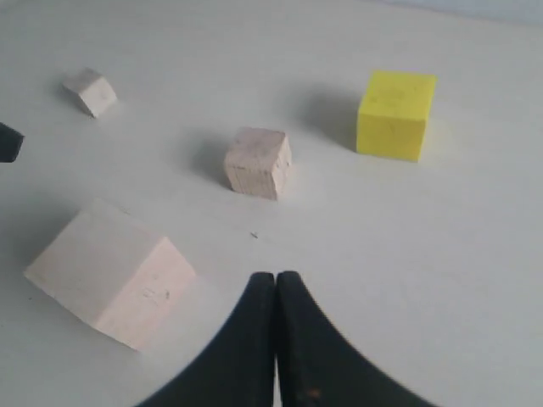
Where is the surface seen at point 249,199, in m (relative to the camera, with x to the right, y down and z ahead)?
(-0.021, 0.013, 0.422)

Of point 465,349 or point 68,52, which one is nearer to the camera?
point 465,349

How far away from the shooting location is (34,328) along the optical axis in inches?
15.02

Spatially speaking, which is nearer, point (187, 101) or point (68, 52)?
point (187, 101)

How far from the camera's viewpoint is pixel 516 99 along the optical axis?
17.40 inches

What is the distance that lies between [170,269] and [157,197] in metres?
0.122

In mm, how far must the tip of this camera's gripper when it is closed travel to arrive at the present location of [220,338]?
40

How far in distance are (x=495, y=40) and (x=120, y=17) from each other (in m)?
0.537

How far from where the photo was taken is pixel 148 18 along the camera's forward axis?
65.2cm

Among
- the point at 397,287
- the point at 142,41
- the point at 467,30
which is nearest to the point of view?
the point at 397,287

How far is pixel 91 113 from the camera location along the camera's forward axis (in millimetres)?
529

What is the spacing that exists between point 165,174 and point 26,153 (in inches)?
7.62

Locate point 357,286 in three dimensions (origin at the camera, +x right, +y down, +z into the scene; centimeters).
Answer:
(7.4, 8.3, 35.2)

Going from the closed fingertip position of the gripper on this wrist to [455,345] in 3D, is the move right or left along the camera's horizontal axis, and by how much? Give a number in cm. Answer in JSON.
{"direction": "right", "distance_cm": 13.6}

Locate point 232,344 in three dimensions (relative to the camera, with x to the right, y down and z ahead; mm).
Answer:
(-7, 30, 79)

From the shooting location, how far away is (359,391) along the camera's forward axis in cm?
6.2

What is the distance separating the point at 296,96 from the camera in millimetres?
500

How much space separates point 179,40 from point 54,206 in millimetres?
293

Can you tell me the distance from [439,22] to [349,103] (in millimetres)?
177

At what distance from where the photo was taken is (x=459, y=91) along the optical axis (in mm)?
461

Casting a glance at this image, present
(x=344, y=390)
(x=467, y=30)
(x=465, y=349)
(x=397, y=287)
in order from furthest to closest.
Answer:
(x=467, y=30), (x=397, y=287), (x=465, y=349), (x=344, y=390)

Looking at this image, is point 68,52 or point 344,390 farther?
point 68,52

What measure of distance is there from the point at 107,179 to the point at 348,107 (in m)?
0.283

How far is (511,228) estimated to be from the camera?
1.179 feet

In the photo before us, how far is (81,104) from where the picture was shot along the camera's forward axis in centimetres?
52.4

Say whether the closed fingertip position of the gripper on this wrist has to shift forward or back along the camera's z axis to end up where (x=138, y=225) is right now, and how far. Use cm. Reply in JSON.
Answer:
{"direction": "forward", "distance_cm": 20.8}

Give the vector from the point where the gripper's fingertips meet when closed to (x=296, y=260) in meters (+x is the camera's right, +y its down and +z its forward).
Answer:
(0.023, 0.032, 0.255)
